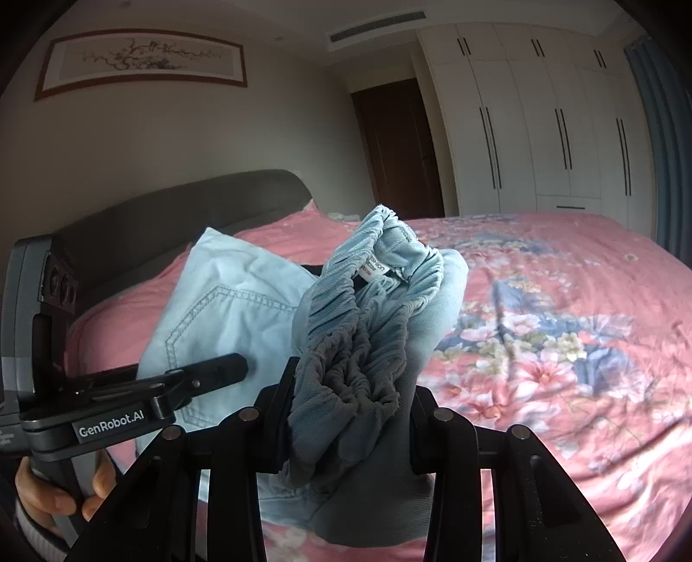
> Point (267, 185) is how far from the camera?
I'd estimate 141.6 centimetres.
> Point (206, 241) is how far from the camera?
I'd estimate 20.0 centimetres.
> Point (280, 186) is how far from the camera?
I'd estimate 150.1 centimetres.
